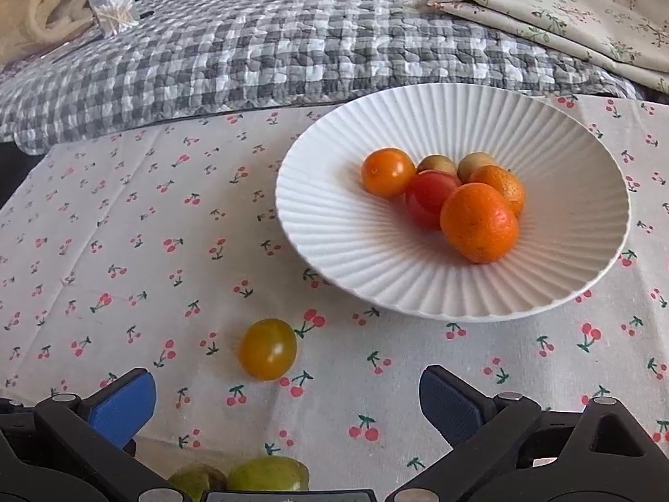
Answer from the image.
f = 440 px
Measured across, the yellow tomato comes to 30 millimeters.
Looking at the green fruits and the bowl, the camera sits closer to the green fruits.
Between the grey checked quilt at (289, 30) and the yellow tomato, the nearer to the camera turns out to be the yellow tomato.
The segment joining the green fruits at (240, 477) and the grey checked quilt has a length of 405 millimeters.
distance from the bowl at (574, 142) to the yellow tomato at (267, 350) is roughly 236 millimeters
